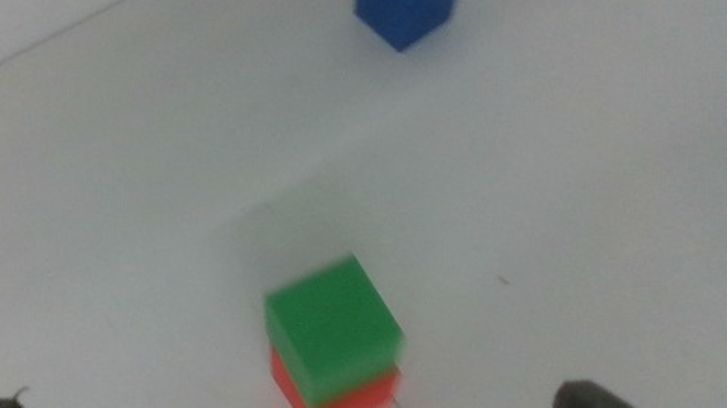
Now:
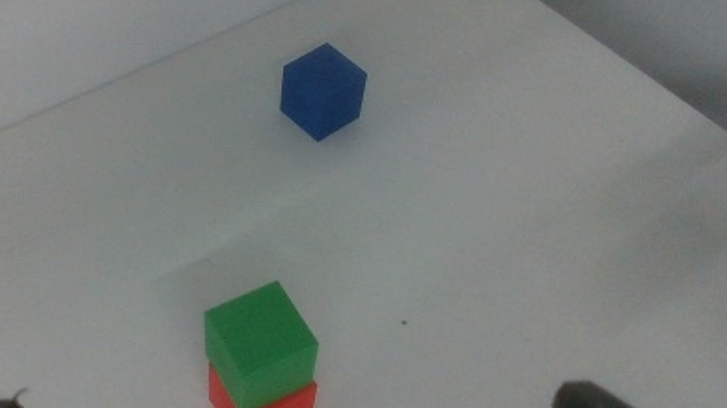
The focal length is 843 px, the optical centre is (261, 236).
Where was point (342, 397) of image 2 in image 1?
[428, 373]
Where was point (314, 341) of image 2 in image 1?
[393, 329]
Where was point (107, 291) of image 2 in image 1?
[155, 242]
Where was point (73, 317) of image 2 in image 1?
[117, 275]
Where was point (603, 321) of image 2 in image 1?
out of view
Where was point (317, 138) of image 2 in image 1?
[399, 48]
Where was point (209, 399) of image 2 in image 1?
[273, 374]
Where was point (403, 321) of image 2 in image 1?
[502, 278]
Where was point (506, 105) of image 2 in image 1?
out of view
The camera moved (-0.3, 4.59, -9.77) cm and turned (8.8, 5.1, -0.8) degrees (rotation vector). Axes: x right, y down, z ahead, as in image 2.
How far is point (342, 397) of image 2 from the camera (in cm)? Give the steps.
In image 1: (428, 373)
Lens distortion: small
With the camera's turn undone = (428, 373) rotated by (-8.8, -5.1, 0.8) degrees = (353, 509)
Disparity in y = 509 - 397 = 112 px
Pixels from centre = 509 - 236 = 273 px
Depth = (focal length * move down - pixels from centre * move ahead) / disparity = (843 * 4.59 - 273 * (-9.77)) / 112 = (3869.37 - (-2667.21)) / 112 = 6536.58 / 112 = 58.4 cm
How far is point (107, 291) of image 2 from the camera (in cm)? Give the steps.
In image 1: (155, 242)
Lens distortion: small
With the camera's turn undone = (155, 242) rotated by (-8.8, -5.1, 0.8) degrees = (75, 372)
Disparity in y = 372 - 291 = 81 px
Pixels from centre = 372 - 236 = 136 px
Depth = (focal length * move down - pixels from centre * move ahead) / disparity = (843 * 4.59 - 136 * (-9.77)) / 81 = (3869.37 - (-1328.72)) / 81 = 5198.09 / 81 = 64.2 cm
